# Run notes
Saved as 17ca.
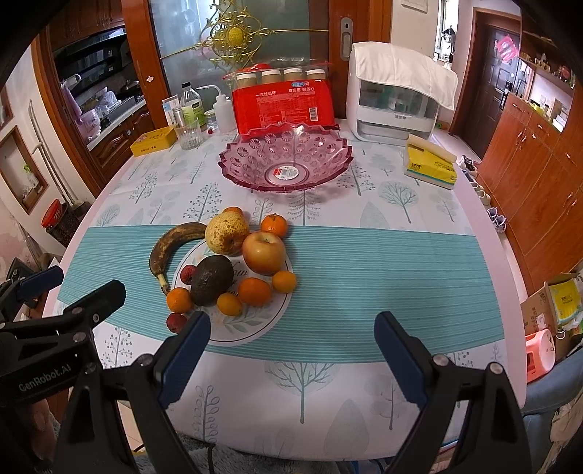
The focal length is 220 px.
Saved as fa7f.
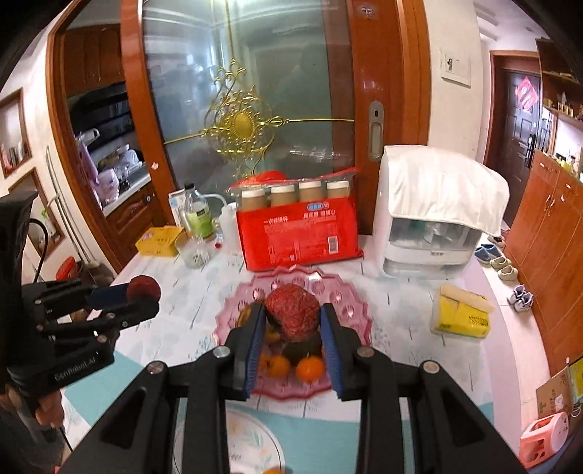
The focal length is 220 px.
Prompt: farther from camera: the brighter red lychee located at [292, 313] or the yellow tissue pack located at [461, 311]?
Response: The yellow tissue pack

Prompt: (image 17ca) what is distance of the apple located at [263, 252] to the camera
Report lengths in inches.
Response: 12.0 in

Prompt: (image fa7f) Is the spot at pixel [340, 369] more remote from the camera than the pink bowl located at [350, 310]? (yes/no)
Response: No

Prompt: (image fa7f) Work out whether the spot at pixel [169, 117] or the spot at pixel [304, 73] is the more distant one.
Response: The spot at pixel [169, 117]

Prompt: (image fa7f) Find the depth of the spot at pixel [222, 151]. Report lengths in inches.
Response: 23.6 in

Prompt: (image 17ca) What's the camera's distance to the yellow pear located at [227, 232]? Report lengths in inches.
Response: 12.7 in

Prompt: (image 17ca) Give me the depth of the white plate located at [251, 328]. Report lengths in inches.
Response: 11.7 in

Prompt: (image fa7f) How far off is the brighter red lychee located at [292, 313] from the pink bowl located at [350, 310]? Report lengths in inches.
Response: 12.5 in

